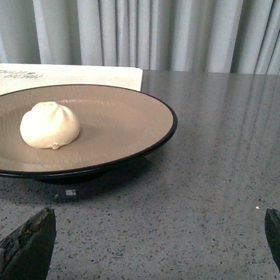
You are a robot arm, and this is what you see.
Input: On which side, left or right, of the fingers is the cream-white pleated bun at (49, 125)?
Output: Left.
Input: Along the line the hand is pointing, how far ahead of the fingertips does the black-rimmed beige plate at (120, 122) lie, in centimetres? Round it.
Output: About 21 centimetres.
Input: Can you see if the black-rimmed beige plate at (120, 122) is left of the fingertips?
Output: Yes.
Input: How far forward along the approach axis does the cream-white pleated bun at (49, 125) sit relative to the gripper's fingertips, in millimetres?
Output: About 147 millimetres.
